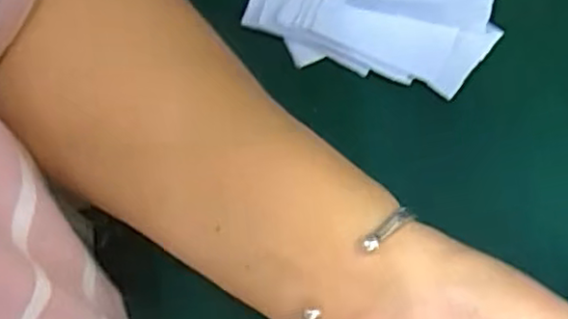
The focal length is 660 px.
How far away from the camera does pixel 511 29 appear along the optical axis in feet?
1.165

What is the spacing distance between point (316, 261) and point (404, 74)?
6.47 inches

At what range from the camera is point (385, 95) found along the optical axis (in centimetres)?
35.8

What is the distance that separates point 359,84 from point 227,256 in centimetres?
16.1

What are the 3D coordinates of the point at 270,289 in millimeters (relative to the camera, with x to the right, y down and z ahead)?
(-4, 45, 228)

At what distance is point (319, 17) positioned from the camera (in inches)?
14.22

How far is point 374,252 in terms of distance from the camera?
21.3cm

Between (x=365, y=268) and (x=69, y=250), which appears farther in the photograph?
(x=69, y=250)

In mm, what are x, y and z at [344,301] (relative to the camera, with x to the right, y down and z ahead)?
(21, 47, 216)

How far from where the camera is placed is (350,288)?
0.215m

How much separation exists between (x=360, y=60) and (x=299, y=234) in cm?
16.1

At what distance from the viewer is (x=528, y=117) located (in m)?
0.347

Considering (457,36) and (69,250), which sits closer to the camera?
(69,250)

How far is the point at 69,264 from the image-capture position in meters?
0.239

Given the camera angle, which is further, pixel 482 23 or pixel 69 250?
pixel 482 23

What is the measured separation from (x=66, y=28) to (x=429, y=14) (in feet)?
0.636

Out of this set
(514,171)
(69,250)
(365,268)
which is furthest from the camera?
(514,171)

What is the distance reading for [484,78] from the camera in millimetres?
349

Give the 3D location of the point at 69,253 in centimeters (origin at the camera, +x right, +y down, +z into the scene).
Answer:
(-7.3, 3.3, 24.2)

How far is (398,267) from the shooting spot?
0.690ft

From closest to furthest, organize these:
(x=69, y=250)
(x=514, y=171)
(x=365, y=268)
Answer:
(x=365, y=268) → (x=69, y=250) → (x=514, y=171)

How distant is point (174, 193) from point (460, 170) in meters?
0.178

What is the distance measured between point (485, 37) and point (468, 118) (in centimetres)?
4.7
